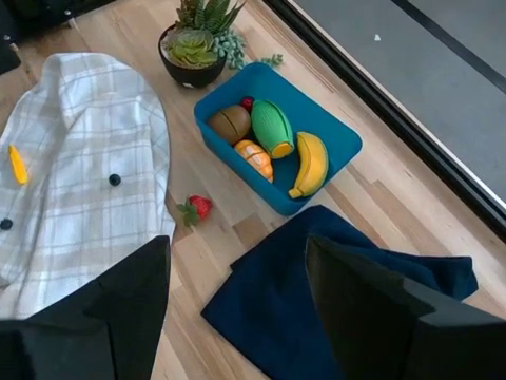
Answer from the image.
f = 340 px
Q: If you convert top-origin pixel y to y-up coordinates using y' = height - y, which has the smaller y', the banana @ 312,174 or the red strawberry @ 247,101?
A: The banana
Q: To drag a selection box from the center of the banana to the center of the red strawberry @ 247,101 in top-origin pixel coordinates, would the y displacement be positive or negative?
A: Negative
